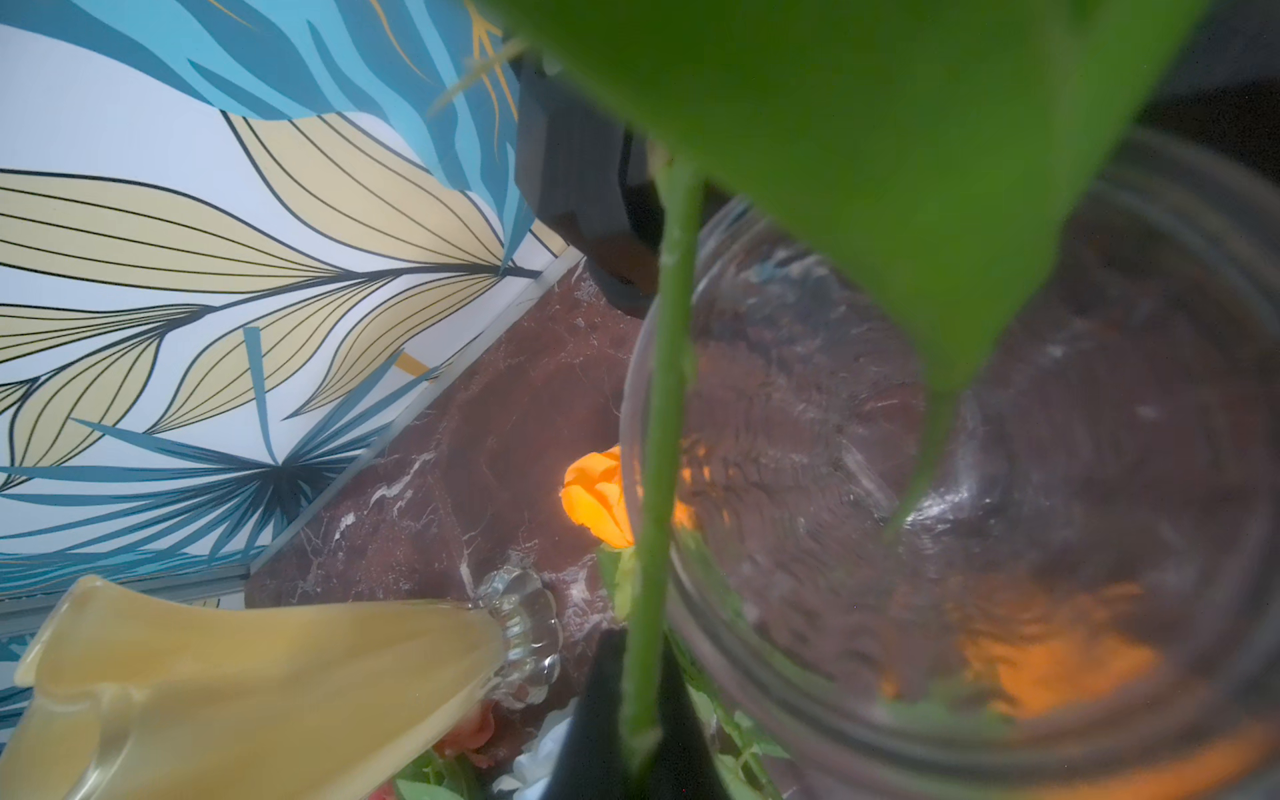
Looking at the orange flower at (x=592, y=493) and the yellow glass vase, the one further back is the orange flower.
